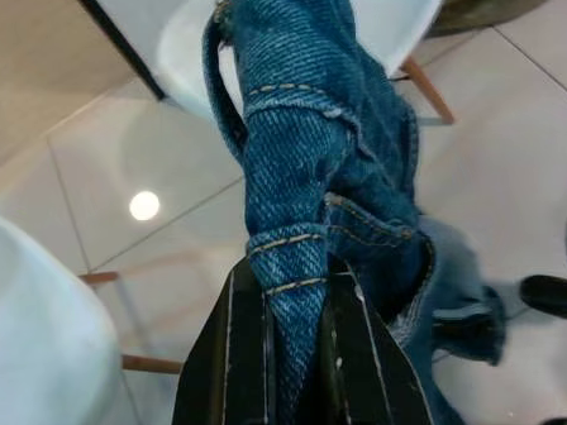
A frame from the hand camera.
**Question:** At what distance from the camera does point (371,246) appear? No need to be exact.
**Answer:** 12 cm or so.

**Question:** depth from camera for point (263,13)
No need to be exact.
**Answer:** Approximately 10 cm.

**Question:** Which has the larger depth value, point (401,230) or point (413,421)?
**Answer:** Point (401,230) is the farther one.

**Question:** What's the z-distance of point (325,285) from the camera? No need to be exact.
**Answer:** About 8 cm from the camera.

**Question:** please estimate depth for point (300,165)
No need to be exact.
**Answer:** Around 9 cm.

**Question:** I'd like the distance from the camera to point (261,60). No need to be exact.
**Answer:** 10 cm.

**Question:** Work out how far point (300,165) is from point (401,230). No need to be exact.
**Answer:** About 5 cm.

